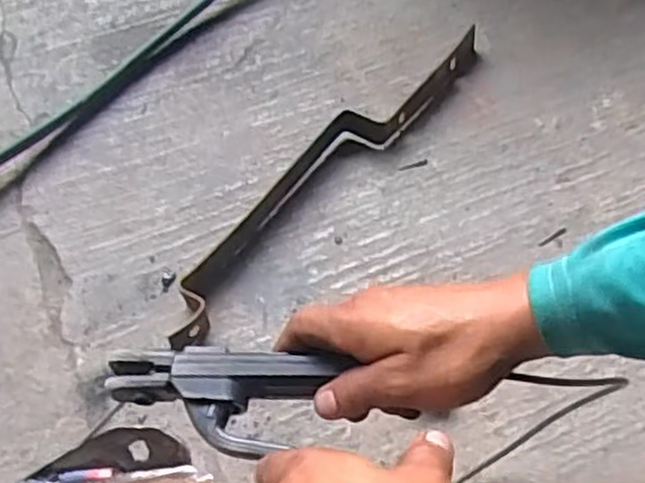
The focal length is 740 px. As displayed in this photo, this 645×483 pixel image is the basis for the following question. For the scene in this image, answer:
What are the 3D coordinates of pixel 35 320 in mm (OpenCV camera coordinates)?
(-269, 74, 698)

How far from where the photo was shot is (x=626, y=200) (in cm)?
74.5

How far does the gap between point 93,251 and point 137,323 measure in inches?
3.93

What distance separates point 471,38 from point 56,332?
0.549m

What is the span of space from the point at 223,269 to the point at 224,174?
11.8 centimetres

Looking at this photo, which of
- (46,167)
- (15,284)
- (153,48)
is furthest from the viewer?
(153,48)

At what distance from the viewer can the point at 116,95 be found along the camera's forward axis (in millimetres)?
847

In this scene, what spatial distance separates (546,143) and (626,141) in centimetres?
8.5

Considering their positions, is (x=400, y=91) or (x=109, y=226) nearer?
(x=109, y=226)

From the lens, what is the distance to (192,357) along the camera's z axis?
427mm

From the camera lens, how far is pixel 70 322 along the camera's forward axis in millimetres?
692

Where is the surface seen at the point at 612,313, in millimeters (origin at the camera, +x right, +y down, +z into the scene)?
(137, 34, 349)

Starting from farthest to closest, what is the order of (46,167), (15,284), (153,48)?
(153,48)
(46,167)
(15,284)

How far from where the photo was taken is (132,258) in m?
0.731

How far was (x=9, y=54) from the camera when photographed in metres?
0.893

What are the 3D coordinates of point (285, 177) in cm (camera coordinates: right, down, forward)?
(-3.8, -6.6, 77.3)

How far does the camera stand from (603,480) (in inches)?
23.33

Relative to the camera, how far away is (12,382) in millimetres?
663

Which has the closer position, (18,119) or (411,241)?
(411,241)

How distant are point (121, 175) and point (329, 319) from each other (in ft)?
1.492

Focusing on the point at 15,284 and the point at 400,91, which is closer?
the point at 15,284

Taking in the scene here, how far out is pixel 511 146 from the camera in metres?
0.784

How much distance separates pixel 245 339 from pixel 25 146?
13.28 inches
